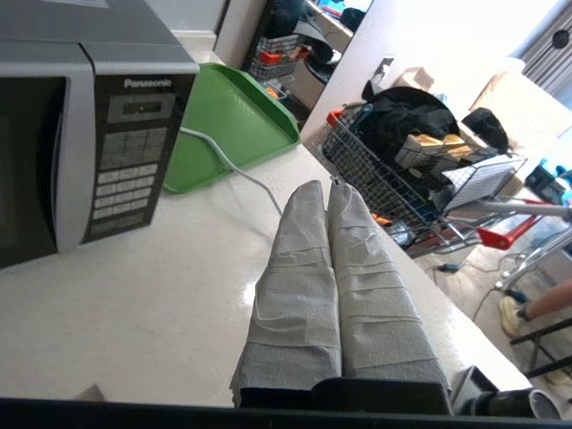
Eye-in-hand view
I need the actual distance from the green plastic tray at pixel [228, 128] to the spot at pixel [130, 258], not the on-screen one.
42.5 cm
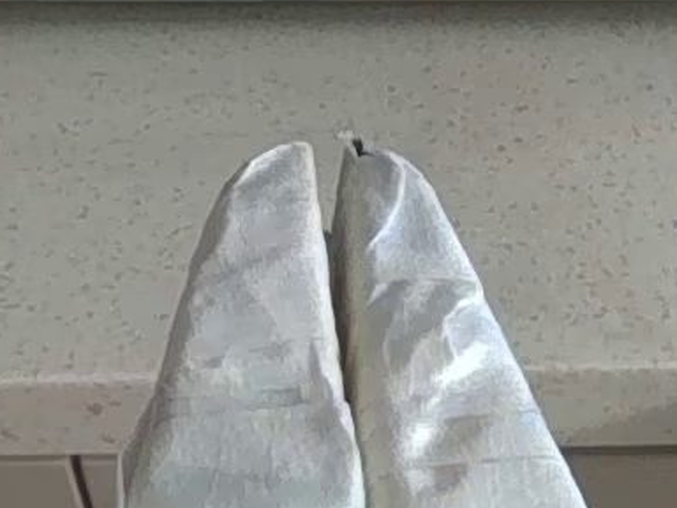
I need the actual distance from the spot at pixel [148, 182] to the spot at pixel [628, 249], not the on-screen one.
16.9 cm
